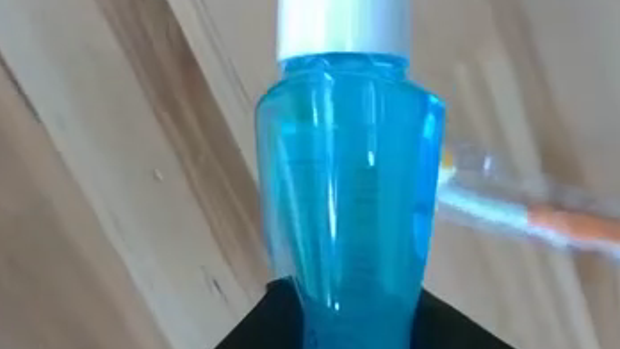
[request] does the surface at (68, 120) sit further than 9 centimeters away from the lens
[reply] Yes
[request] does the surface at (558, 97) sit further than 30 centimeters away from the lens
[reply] No
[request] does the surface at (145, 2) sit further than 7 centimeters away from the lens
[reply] Yes
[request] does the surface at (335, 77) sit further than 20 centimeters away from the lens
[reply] No
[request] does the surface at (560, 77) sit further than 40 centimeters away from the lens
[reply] No
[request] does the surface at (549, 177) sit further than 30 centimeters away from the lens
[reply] No
